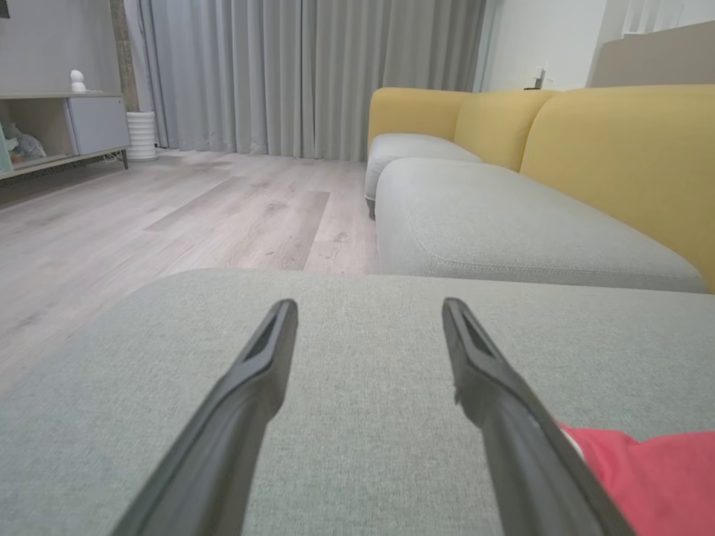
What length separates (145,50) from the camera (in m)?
3.27

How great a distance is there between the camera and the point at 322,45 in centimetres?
327.3

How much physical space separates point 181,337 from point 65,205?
2.02 meters

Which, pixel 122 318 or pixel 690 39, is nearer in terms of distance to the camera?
pixel 122 318

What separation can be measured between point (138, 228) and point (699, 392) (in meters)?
1.79

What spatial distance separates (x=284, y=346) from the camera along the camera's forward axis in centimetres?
8.9

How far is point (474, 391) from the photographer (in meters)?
0.08

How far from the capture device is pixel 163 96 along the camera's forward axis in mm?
3414

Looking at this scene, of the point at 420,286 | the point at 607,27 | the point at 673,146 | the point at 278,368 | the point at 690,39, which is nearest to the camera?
the point at 278,368

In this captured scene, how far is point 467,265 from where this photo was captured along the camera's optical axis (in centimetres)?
59.7

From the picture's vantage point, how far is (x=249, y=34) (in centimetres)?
323.1

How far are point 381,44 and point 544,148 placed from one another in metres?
2.48

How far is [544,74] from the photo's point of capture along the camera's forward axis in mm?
2041

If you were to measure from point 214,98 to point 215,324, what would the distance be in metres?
3.69

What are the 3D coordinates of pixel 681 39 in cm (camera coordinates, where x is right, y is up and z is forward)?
(105.0, 74.4, 111.8)

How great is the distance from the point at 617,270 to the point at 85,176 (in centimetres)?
289.2

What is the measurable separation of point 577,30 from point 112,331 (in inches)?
88.48

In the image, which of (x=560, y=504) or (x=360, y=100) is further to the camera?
(x=360, y=100)

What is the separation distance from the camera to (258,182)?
2.50m

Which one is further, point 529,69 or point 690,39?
point 529,69

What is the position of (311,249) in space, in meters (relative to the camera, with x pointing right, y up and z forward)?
(-0.183, 0.072, 1.465)

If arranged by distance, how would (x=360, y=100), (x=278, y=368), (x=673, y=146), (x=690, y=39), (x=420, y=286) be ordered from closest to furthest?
(x=278, y=368) → (x=420, y=286) → (x=673, y=146) → (x=690, y=39) → (x=360, y=100)

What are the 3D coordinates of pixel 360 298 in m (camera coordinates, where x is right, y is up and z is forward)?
(0.003, -0.032, 0.381)
